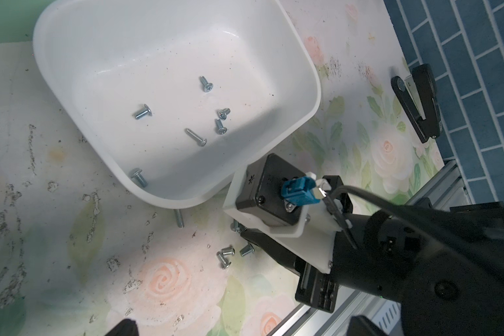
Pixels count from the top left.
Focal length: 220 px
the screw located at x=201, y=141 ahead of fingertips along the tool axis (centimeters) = 18.2
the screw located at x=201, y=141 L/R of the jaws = left
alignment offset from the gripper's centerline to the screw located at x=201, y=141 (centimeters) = 4.8 to the left, 2.5 up
